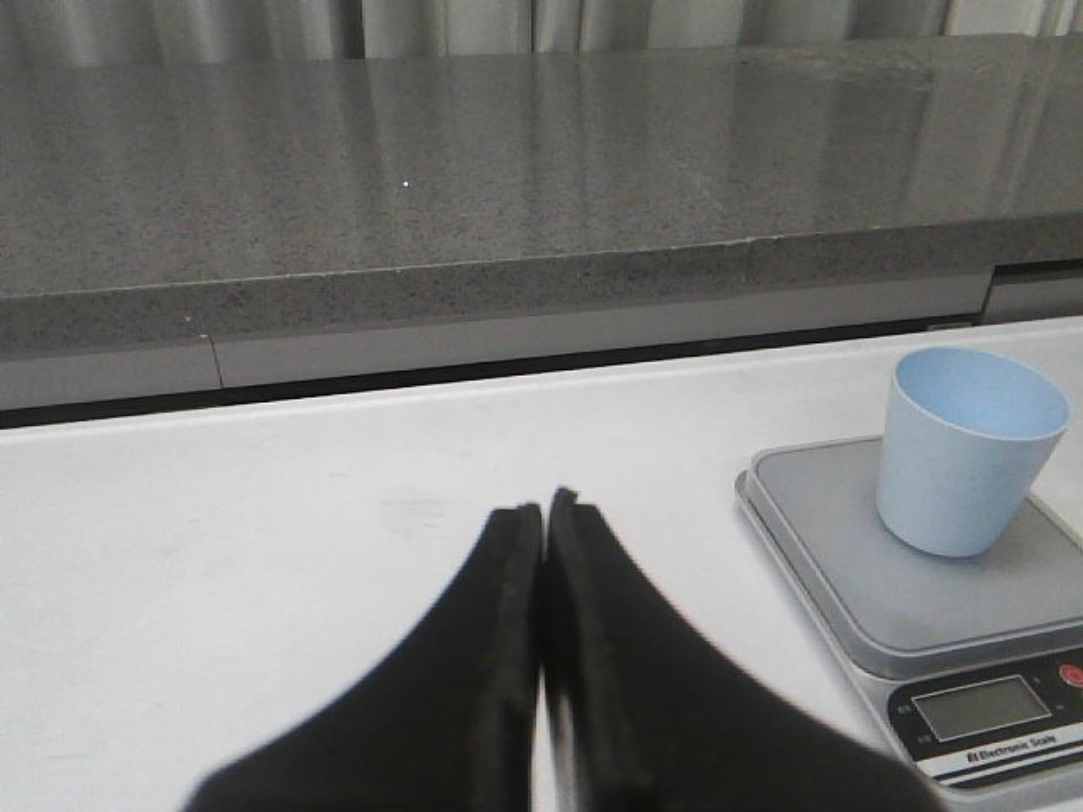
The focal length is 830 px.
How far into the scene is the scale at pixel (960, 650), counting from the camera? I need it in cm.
about 36.6 cm

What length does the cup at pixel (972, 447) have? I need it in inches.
about 3.9 in

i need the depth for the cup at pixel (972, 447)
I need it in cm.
about 35.9 cm

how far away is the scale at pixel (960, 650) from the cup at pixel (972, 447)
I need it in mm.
about 90 mm

